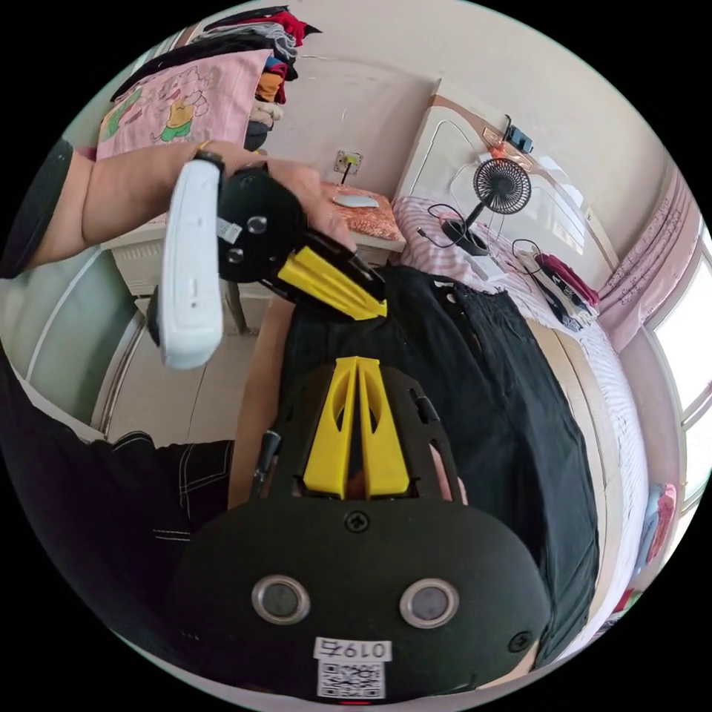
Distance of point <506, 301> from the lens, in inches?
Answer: 21.4 inches.
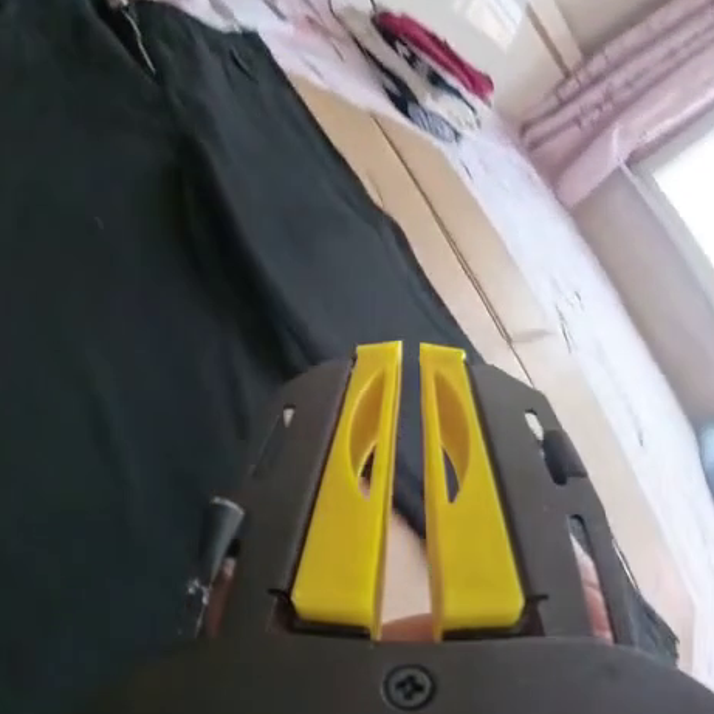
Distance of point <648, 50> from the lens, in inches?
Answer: 83.5 inches.
